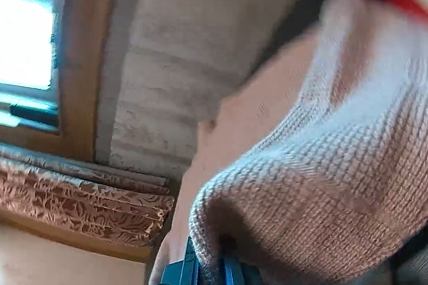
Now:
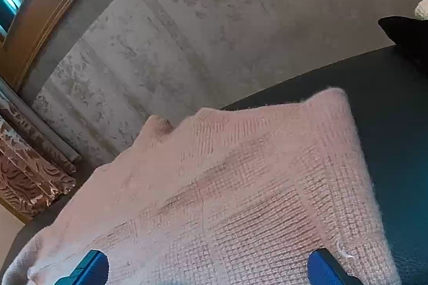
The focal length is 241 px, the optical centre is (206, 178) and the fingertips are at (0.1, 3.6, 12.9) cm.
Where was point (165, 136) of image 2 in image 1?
[213, 129]
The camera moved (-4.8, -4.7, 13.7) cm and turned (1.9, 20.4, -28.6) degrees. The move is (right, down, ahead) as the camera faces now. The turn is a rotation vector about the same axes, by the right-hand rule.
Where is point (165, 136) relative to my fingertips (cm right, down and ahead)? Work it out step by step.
Same point in image 1: (213, 129)
Lens distortion: too large to triangulate
Estimated depth ~ 33.0 cm
Right of the camera ~ -5.7 cm
Down from the camera ~ -5.9 cm
From the fingertips = (right, down, depth) - fingertips = (-5.7, -5.9, 33.0) - (0.1, 3.6, 12.9) = (-5.8, -9.5, 20.1) cm
Is that point where the fingertips would close? no
